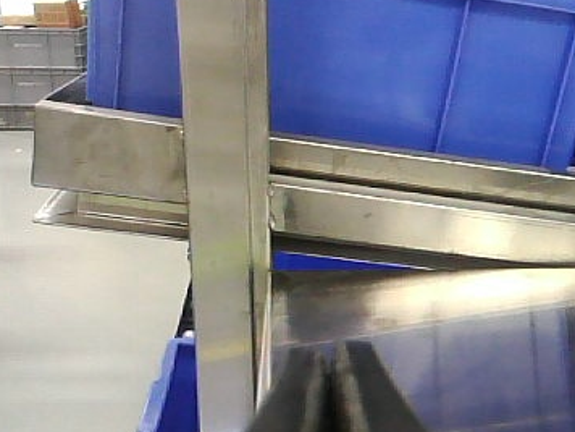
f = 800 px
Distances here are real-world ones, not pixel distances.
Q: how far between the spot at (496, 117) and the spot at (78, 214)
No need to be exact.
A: 0.37 m
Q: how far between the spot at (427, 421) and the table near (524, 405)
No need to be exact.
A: 0.06 m
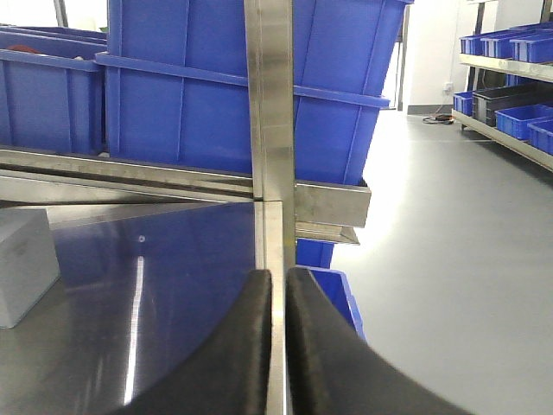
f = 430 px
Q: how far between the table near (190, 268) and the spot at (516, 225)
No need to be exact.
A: 2.34 m
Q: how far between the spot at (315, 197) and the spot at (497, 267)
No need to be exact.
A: 1.57 m
